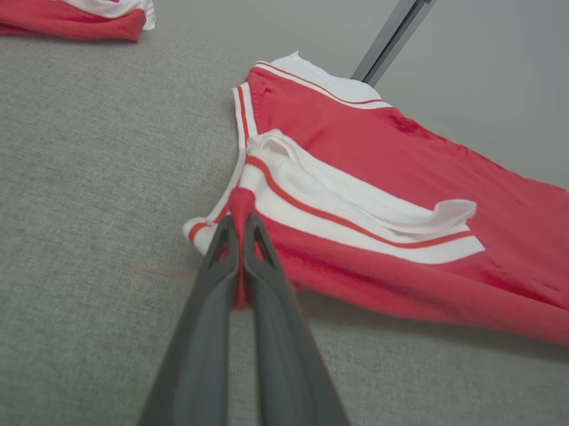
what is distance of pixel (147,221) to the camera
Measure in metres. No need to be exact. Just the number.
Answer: 0.14
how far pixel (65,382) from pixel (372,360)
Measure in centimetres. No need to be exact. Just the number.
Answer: 13
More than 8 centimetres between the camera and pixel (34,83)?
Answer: Yes
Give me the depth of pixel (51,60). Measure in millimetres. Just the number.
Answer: 177
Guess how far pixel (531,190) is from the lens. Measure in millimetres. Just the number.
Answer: 353
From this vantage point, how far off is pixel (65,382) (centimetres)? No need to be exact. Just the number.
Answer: 9
